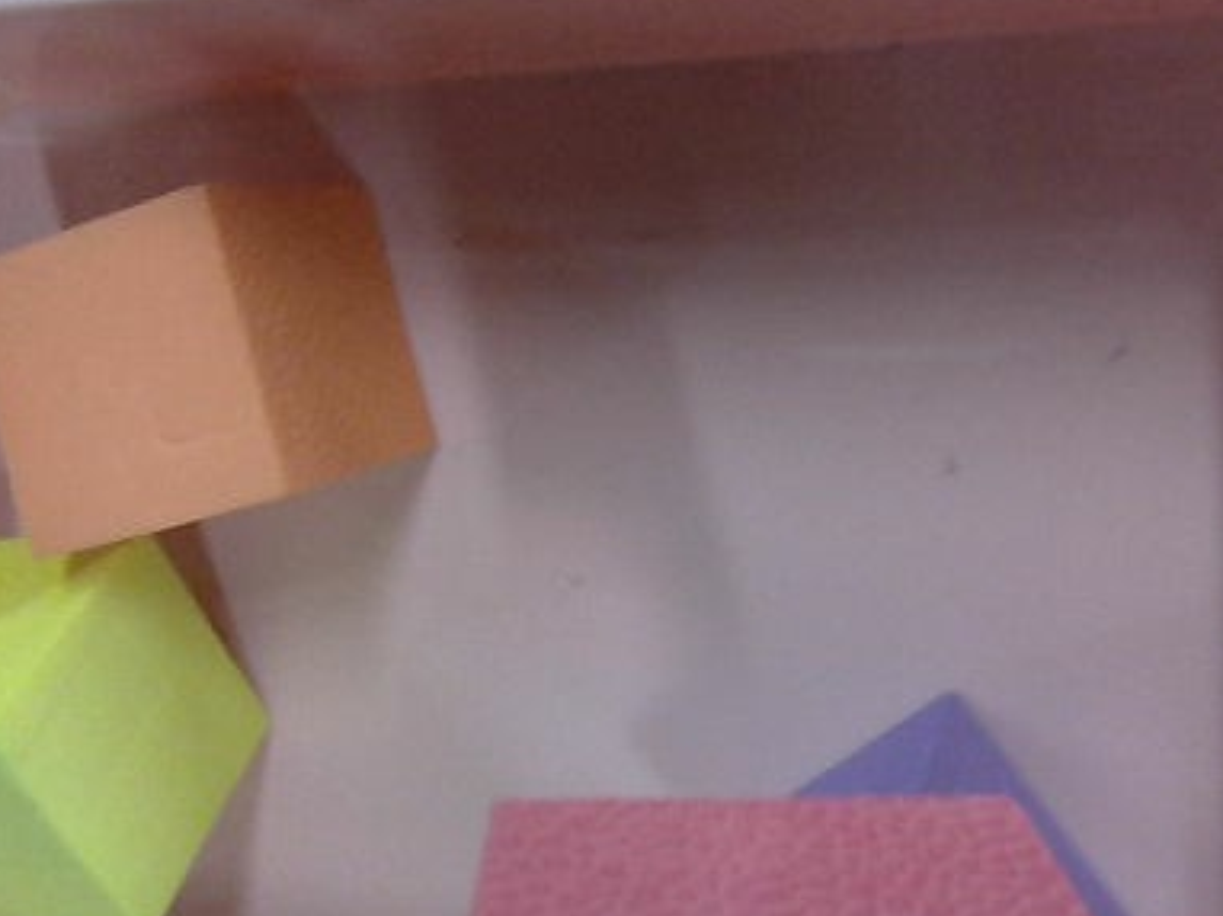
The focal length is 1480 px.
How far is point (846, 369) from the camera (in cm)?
29.7
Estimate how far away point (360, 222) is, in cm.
32.0
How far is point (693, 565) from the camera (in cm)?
31.3
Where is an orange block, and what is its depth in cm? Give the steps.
Location: (193, 357)
Edges: (152, 200), (234, 506)
Span in pixels = √((234 - 152)² + (506 - 200)²) = 317 px
Physical span ≈ 6.0 cm
Depth = focal length · physical span / span in pixels = 1480 · 6.0 / 317 = 28.0 cm
